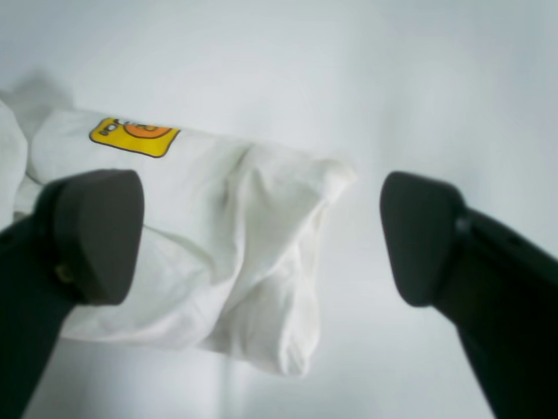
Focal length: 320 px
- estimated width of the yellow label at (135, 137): 28 millimeters
